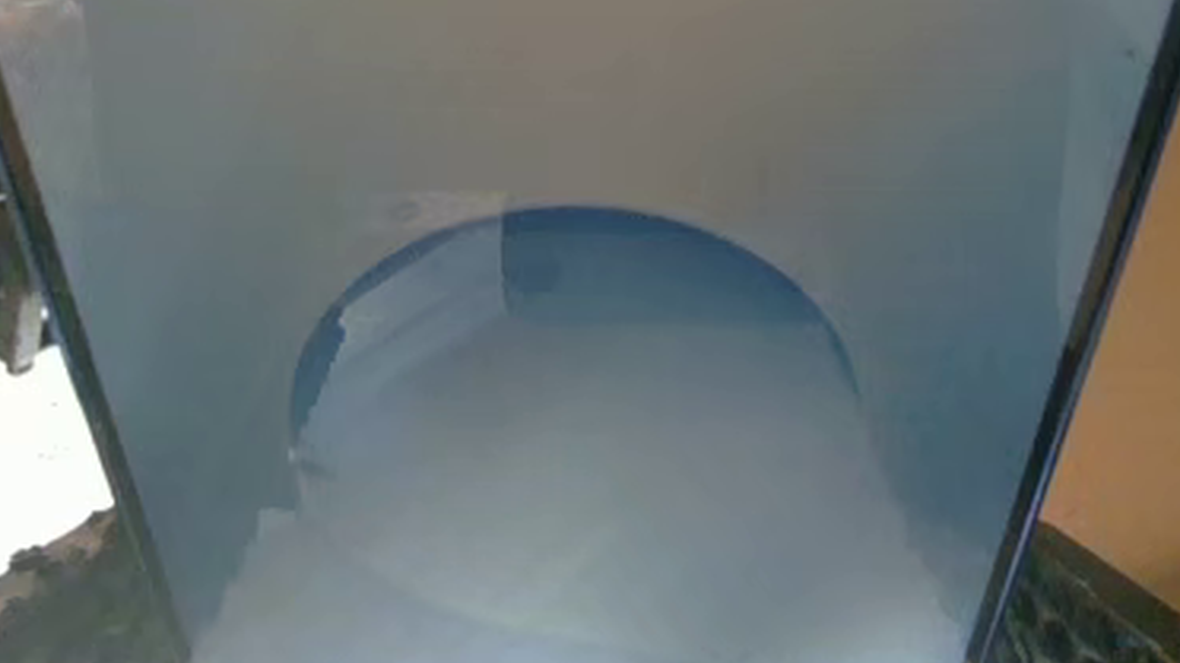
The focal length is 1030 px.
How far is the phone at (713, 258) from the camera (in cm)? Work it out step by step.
Actual size ≈ 7.4 cm
Endpoints: (33, 258), (1121, 258)
Apparent size = 1121 − 33 = 1088 px
Depth = focal length × actual size ÷ apparent size = 1030 × 7.4 ÷ 1088 = 7.0 cm
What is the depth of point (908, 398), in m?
0.076
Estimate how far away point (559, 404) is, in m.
0.076
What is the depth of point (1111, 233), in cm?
6.9
